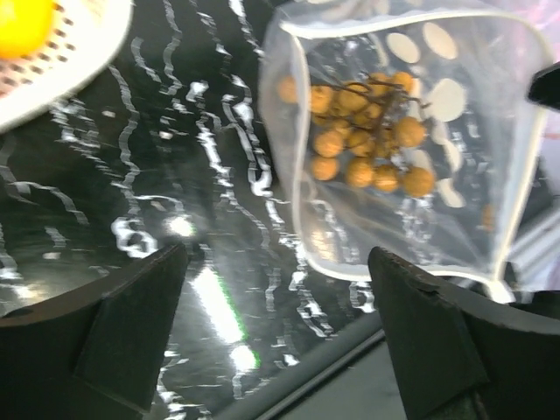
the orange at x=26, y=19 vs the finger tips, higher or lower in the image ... higher
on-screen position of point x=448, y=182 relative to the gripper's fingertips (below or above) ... above
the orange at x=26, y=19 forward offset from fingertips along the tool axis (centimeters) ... 16.5
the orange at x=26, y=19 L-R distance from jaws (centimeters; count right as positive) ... -17.1
